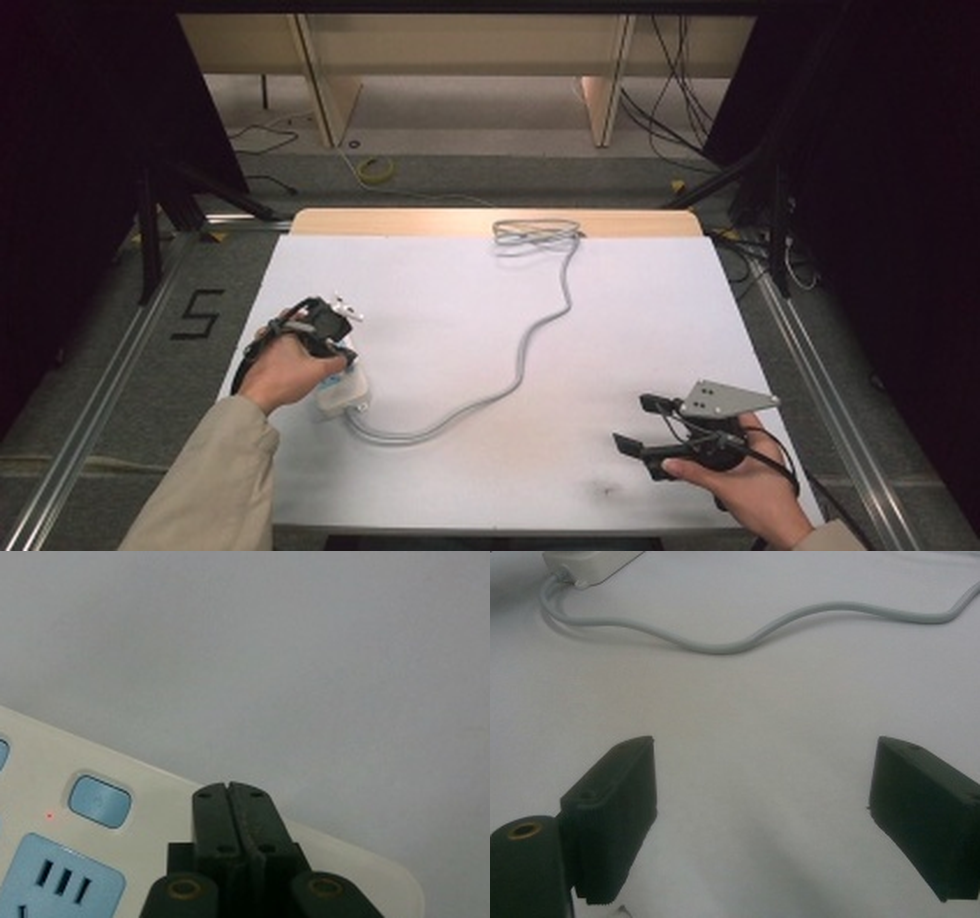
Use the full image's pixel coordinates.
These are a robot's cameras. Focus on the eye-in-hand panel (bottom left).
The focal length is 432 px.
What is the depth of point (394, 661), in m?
0.150
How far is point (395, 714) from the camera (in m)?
0.147
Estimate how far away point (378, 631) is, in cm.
15.2
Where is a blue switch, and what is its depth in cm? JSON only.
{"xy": [99, 798], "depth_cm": 12.7}
